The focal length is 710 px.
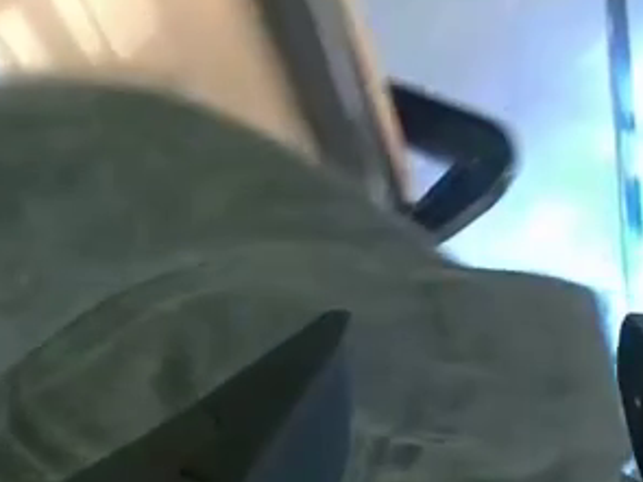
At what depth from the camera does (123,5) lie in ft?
0.717

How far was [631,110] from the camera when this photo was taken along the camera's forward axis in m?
1.840

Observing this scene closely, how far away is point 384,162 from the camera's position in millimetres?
289

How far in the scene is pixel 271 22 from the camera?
246 millimetres

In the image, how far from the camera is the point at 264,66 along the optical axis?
0.252m

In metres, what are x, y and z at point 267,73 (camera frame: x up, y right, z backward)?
(0.059, -0.018, -0.254)

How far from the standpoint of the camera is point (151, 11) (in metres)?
0.224

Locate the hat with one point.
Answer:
(55,278)

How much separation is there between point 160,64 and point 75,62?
0.084 ft

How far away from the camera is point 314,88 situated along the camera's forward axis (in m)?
0.266

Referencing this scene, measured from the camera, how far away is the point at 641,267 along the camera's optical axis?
7.426ft

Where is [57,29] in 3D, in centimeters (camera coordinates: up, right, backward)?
(6.0, -7.3, -21.1)
